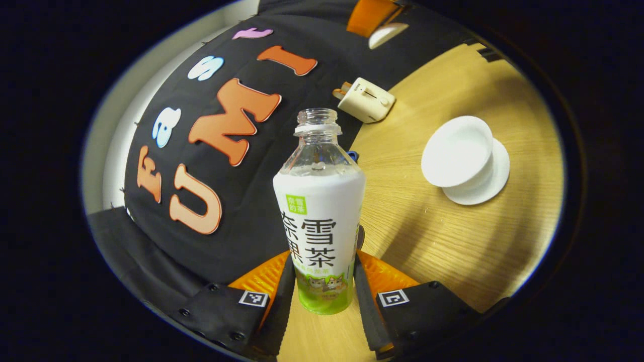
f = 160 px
the toaster near (365, 99) to the spot at (329, 238) dist: 493mm.
distance camera to the toaster near (365, 99): 426mm.
the spot at (231, 232) camera depth: 536mm.
the spot at (263, 225) distance from viewpoint: 556mm.
Euclidean the spot at (231, 232)–the spot at (263, 225): 141mm.
camera range to the spot at (371, 301): 64mm.
how much farther the spot at (256, 163) is than the spot at (352, 174): 441mm.
the spot at (218, 191) observed depth: 503mm.
